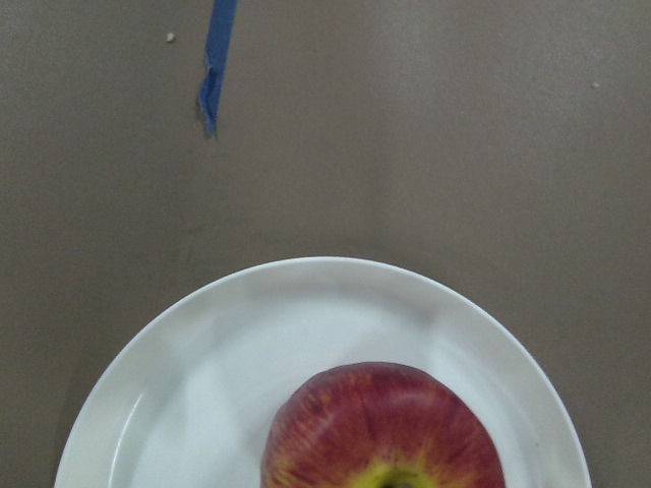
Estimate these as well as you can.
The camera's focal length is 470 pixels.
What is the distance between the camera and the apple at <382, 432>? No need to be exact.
Approx. 5 inches.
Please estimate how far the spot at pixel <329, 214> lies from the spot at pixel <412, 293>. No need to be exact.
Approx. 2 inches.
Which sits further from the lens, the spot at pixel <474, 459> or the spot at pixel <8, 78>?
The spot at pixel <8, 78>.
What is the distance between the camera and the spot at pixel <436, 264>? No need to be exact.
Approx. 8 inches.
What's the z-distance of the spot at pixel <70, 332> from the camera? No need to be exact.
Approx. 7 inches.
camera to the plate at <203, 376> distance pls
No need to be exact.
Approx. 7 inches.
